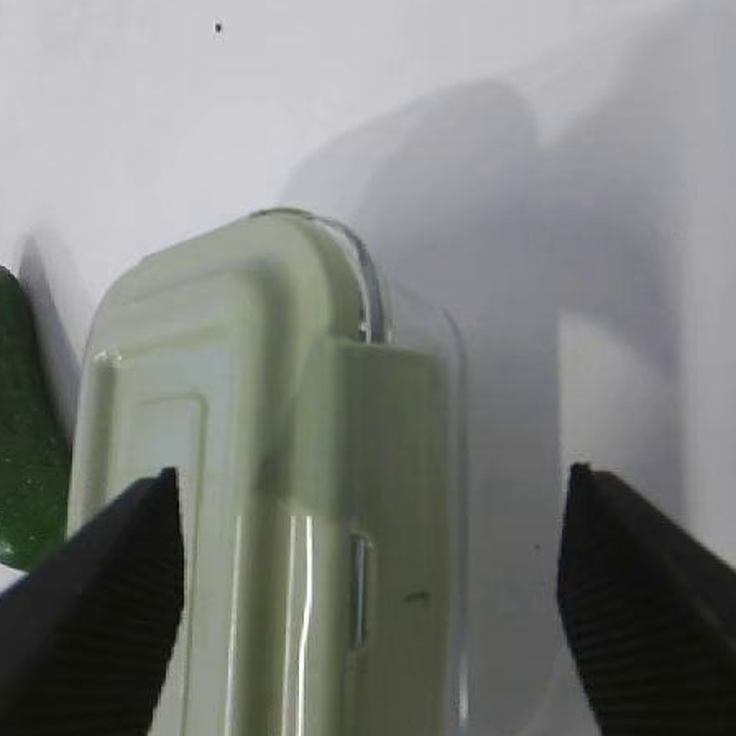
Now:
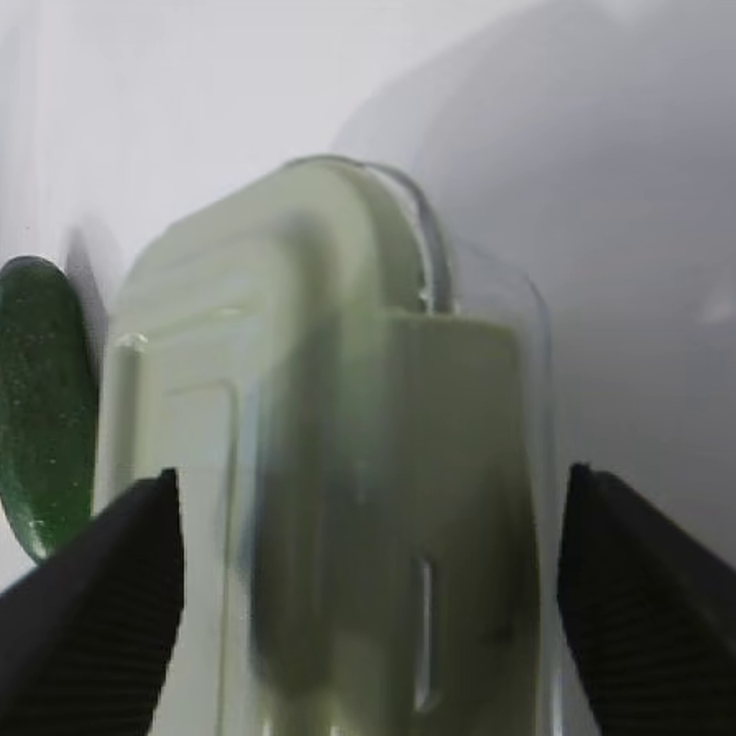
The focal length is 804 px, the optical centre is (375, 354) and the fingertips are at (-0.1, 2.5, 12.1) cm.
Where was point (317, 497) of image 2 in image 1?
[276, 493]
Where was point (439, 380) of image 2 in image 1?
[375, 395]
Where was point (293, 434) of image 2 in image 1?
[256, 441]
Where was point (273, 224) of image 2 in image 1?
[239, 264]
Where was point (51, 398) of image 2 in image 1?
[6, 399]
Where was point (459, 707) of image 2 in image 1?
[384, 648]
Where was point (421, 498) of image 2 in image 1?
[360, 489]
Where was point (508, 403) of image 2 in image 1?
[428, 414]
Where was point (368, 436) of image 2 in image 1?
[321, 442]
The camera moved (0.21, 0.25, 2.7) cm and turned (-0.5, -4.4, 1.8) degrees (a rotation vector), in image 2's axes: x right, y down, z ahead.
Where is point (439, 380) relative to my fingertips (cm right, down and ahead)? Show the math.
In image 1: (375, 395)
Lens distortion: small
Without the rotation = (375, 395) rotated by (0.5, 4.4, -1.8) degrees = (438, 387)
Shift in y = 387 - 380 = 7 px, too small to triangulate
Estimated depth: about 10.8 cm
Right of the camera = (x - centre x) * depth / focal length = (439 - 375) * 10.8 / 804 = 0.9 cm
Down from the camera = (y - centre y) * depth / focal length = (380 - 354) * 10.8 / 804 = 0.3 cm
Offset = (right, down, depth) - fingertips = (0.9, 0.3, 10.8) - (-0.1, 2.5, 12.1) = (1.0, -2.2, -1.3) cm
Between the fingers? no
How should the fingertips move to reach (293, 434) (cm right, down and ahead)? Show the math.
In image 1: (256, 441)
Lens distortion: small
Without the rotation = (256, 441) rotated by (0.5, 4.4, -1.8) degrees = (321, 436)
Shift in x = 321 - 293 = 28 px
Pixels from centre = 321 - 375 = -54 px
Depth = (focal length * move right - pixels from centre * move ahead) / shift = (804 * 0.21 - (-54) * 2.7) / 28 = (168.84 - (-145.8)) / 28 = 314.64 / 28 = 11.2 cm
Right of the camera = (x - centre x) * depth / focal length = (293 - 375) * 11.2 / 804 = -1.1 cm
Down from the camera = (y - centre y) * depth / focal length = (434 - 354) * 11.2 / 804 = 1.1 cm
Offset = (right, down, depth) - fingertips = (-1.1, 1.1, 11.2) - (-0.1, 2.5, 12.1) = (-1.0, -1.4, -0.9) cm
Between the fingers? maybe
